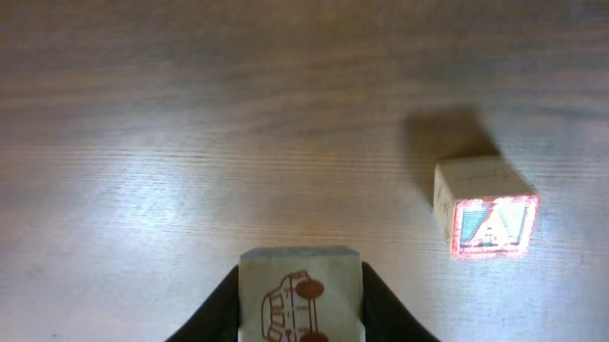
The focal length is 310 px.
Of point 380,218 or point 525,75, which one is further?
point 380,218

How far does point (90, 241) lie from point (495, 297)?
249 mm

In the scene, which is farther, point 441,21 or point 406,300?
point 406,300

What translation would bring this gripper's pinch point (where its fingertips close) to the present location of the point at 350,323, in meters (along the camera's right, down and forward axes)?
(0.012, 0.004, -0.019)

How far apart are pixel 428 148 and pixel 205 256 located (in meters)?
0.14

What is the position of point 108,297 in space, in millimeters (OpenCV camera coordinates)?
(-142, 91, 221)

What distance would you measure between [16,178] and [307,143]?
0.17 m

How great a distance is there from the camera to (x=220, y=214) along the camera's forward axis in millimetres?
170

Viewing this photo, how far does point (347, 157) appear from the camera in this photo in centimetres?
14.4

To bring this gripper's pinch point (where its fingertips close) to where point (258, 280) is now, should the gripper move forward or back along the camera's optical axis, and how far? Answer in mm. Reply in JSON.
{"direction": "back", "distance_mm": 18}

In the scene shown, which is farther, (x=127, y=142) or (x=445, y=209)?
(x=127, y=142)

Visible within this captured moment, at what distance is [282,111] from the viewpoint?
0.14 metres

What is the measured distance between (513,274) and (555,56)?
0.12 meters

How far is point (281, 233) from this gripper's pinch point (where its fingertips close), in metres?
0.08

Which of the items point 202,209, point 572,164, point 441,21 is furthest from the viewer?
point 202,209

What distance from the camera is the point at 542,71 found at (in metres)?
0.12

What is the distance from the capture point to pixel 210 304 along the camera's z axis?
0.224 ft

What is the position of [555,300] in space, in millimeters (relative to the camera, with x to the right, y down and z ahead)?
(144, 75, 176)

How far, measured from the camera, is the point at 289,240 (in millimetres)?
174

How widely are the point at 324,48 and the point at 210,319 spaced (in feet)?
0.33

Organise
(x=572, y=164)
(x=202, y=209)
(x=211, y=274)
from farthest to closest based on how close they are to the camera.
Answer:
(x=211, y=274), (x=202, y=209), (x=572, y=164)

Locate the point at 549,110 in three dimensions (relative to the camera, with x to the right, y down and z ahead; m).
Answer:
(0.099, -0.025, 0.123)

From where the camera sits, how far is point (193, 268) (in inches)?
7.67

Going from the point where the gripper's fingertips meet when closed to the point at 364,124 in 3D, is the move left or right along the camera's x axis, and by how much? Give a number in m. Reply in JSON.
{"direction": "right", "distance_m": 0.027}

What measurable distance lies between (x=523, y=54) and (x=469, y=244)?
0.247 ft

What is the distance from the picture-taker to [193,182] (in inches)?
6.33

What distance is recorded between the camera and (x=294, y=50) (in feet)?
0.40
